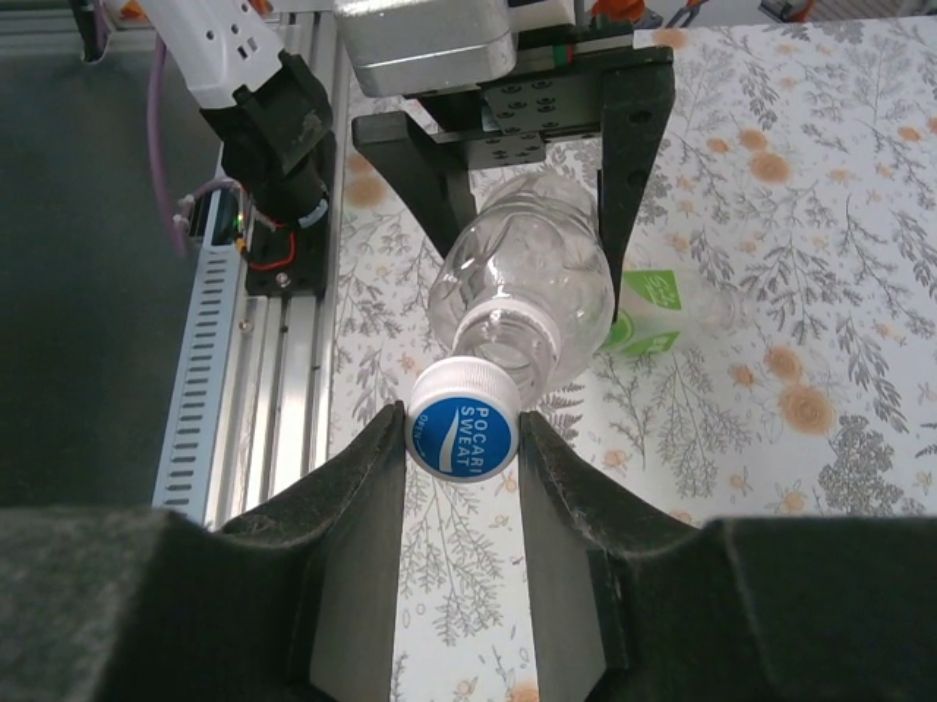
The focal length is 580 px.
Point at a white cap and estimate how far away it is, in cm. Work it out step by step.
Pixel: (463, 410)
Opposite edges: (408, 415), (517, 423)
Size in pixels = √((517 - 408)² + (423 - 415)²) = 109 px
True size ≈ 2.6 cm
Distance = focal length × true size / size in pixels = 580 × 2.6 / 109 = 13.8 cm
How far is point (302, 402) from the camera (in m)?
0.464
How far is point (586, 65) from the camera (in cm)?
18.1
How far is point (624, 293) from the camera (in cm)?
43.9
